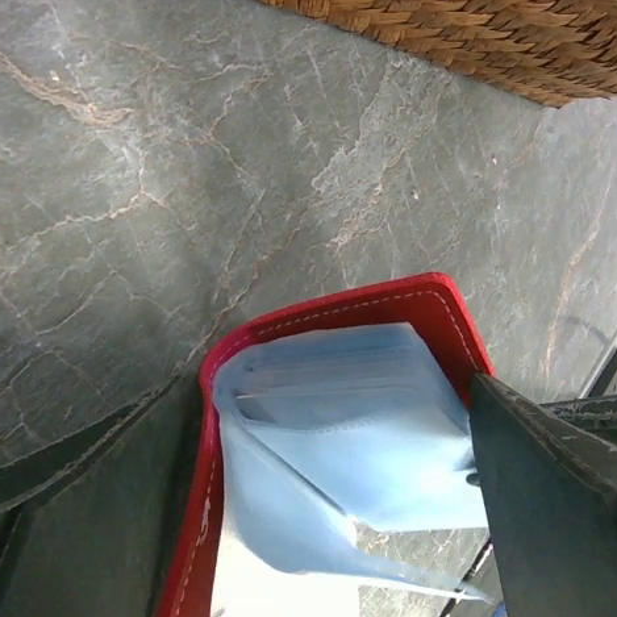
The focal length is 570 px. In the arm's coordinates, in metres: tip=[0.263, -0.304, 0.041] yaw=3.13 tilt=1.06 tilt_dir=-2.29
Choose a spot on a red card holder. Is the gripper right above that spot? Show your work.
Red card holder: at (417, 300)
Spot straight below the gripper: (328, 387)
Error right in the image: about 0.010 m
Error up in the image: about 0.024 m
Image right, in the arm's axes = (cos(yaw), sin(yaw)) = (cos(3.13), sin(3.13)) = (-1.000, 0.012)
Image up, in the arm's axes = (-sin(yaw), cos(yaw)) = (-0.012, -1.000)
Move = error right * image right + error up * image up = 0.010 * (-1.000, 0.012) + 0.024 * (-0.012, -1.000) = (-0.010, -0.024) m
Target = tip + move = (0.263, -0.304) + (-0.010, -0.024) = (0.253, -0.328) m
Distance to move = sqrt((-0.010)^2 + (-0.024)^2) = 0.026 m
Lined up (within 0.02 m)? 0.026 >= 0.02, so no
